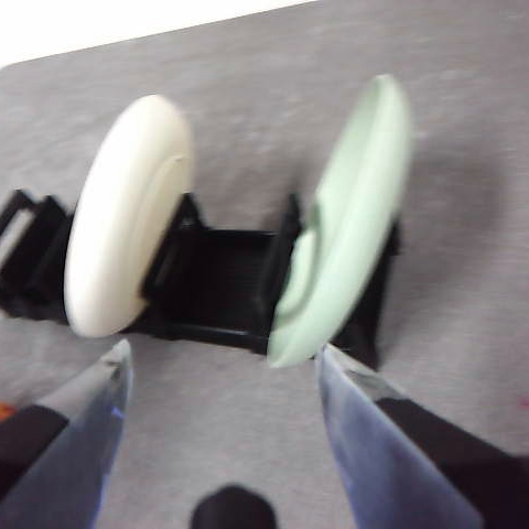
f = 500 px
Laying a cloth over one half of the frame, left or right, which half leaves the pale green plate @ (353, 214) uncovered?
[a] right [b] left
[b] left
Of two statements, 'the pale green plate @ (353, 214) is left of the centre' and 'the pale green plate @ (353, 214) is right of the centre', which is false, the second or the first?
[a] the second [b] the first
[b] the first
